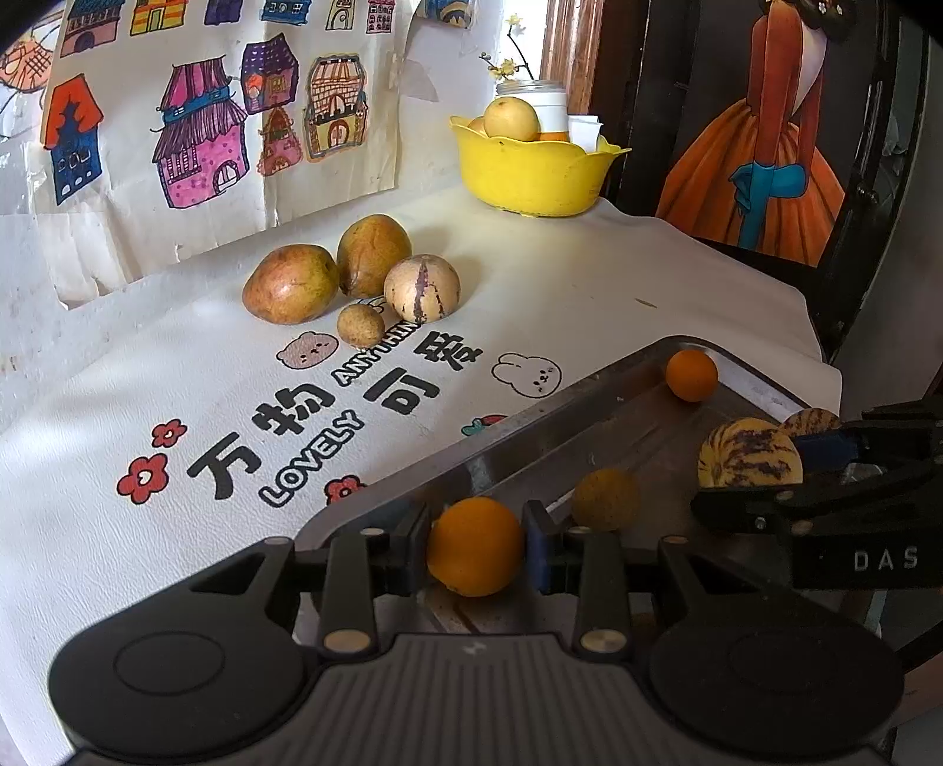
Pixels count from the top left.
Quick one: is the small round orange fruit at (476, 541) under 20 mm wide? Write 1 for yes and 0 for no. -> 0
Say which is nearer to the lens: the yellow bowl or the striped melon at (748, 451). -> striped melon
